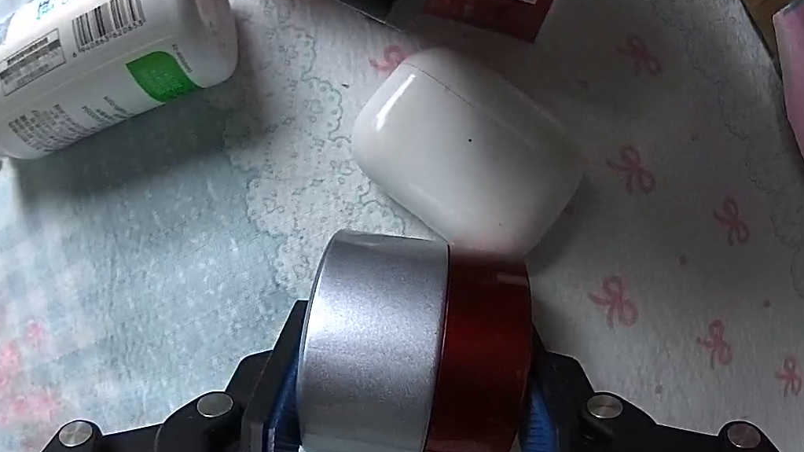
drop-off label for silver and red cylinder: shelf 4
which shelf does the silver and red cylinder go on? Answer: shelf 4
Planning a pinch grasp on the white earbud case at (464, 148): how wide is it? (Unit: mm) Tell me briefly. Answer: Best guess: 58 millimetres.
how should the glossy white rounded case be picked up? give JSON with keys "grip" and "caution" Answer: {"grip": "light pinch across its sides", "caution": "smooth glossy surface may slip, so don't squeeze hard"}
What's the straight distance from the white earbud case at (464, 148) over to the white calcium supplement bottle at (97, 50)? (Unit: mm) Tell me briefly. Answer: Roughly 103 millimetres.
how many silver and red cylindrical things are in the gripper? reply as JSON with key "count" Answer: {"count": 1}
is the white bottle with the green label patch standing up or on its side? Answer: It's lying on its side.
